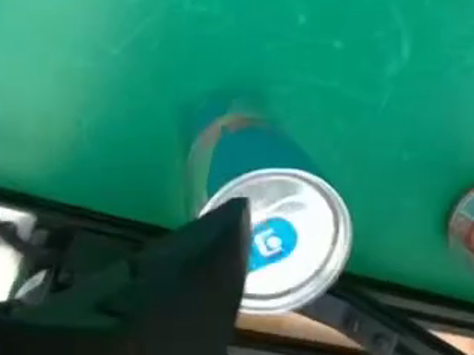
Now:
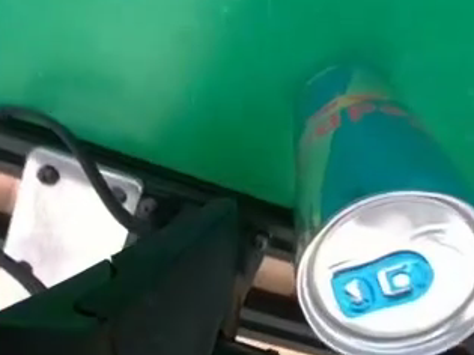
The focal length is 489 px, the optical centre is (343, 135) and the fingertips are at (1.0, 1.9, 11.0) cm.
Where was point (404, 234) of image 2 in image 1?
[272, 205]
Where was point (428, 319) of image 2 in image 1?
[298, 274]
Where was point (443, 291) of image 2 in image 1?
[306, 248]
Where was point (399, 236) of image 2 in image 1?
[268, 207]
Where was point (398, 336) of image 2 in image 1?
[279, 293]
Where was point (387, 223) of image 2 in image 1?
[259, 197]
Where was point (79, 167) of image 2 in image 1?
out of view
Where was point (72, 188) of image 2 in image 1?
out of view
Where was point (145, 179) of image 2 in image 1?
[37, 212]
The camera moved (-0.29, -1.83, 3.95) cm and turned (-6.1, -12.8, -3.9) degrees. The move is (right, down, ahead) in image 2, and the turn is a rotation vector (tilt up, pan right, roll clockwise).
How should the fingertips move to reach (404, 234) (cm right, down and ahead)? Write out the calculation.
In image 1: (272, 205)
Lens distortion: small
Without the rotation = (272, 205) rotated by (6.1, 12.8, 3.9) degrees = (379, 151)
Parallax in y = 151 - 234 = -83 px
Pixels from centre = 151 - 135 = 16 px
Depth = (focal length * move down - pixels from centre * move ahead) / parallax = (489 * (-1.83) - 16 * 3.95) / (-83) = (-894.87 - 63.2) / (-83) = -958.07 / (-83) = 11.5 cm
Right of the camera = (x - centre x) * depth / focal length = (404 - 343) * 11.5 / 489 = 1.4 cm
Down from the camera = (y - centre y) * depth / focal length = (234 - 135) * 11.5 / 489 = 2.3 cm
From the fingertips = (right, down, depth) - fingertips = (1.4, 2.3, 11.5) - (1.0, 1.9, 11.0) = (0.4, 0.4, 0.5) cm
Between the fingers? yes
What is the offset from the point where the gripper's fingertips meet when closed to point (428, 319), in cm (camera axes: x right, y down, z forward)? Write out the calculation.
In image 1: (298, 274)
Lens distortion: small
Without the rotation = (298, 274) rotated by (6.1, 12.8, 3.9) degrees = (400, 220)
Parallax in y = 220 - 319 = -99 px
Pixels from centre = 220 - 135 = 85 px
Depth = (focal length * move down - pixels from centre * move ahead) / parallax = (489 * (-1.83) - 85 * 3.95) / (-99) = (-894.87 - 335.75) / (-99) = -1230.62 / (-99) = 12.4 cm
Right of the camera = (x - centre x) * depth / focal length = (428 - 343) * 12.4 / 489 = 2.2 cm
Down from the camera = (y - centre y) * depth / focal length = (319 - 135) * 12.4 / 489 = 4.7 cm
From the fingertips = (right, down, depth) - fingertips = (2.2, 4.7, 12.4) - (1.0, 1.9, 11.0) = (1.2, 2.8, 1.4) cm
Between the fingers? no
